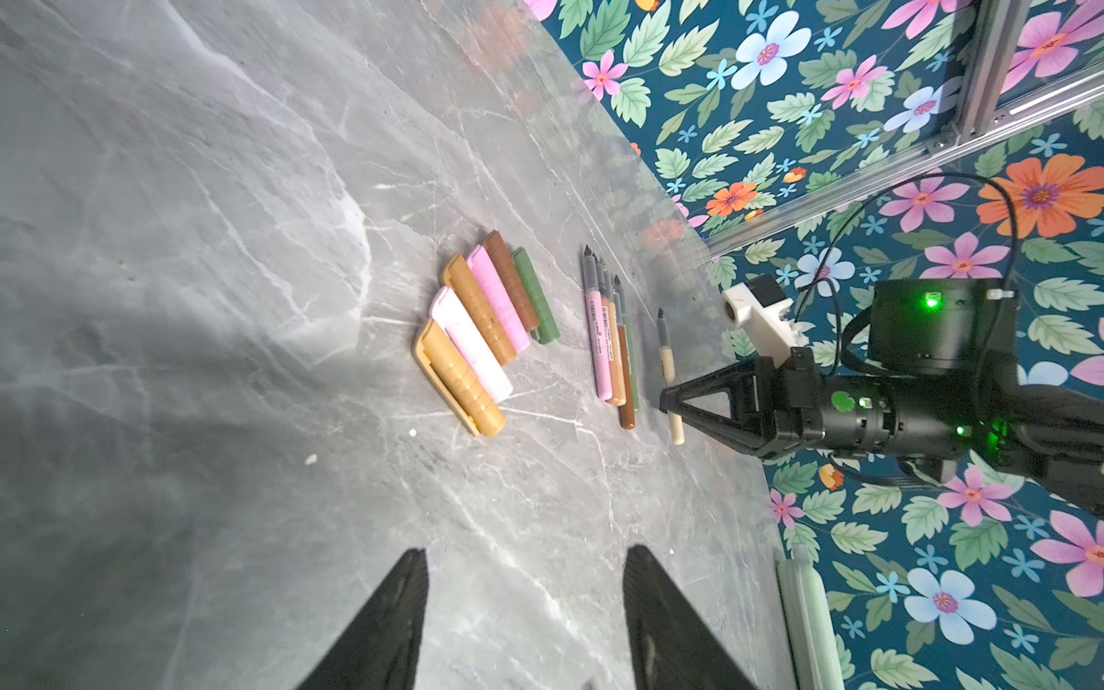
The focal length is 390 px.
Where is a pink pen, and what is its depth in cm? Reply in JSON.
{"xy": [600, 336], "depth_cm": 29.5}
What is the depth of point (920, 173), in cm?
65.2
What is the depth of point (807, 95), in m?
0.548
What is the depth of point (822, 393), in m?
0.290
